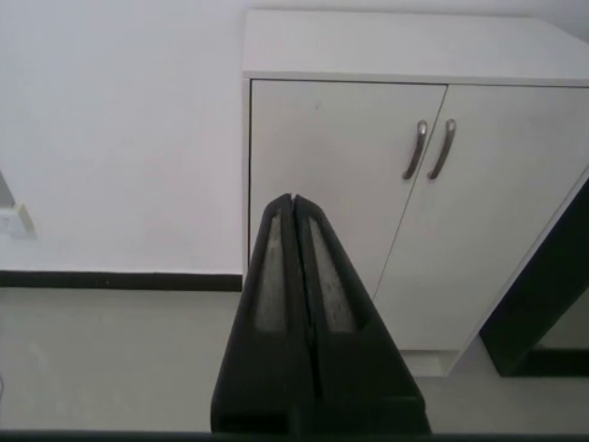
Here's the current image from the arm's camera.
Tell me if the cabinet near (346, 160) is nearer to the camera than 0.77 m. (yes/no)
yes

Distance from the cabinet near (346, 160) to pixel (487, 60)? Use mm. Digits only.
223

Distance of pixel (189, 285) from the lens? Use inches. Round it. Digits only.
44

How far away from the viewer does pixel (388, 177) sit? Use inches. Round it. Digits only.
23

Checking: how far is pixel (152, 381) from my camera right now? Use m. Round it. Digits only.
0.95

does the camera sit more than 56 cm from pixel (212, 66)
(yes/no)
yes

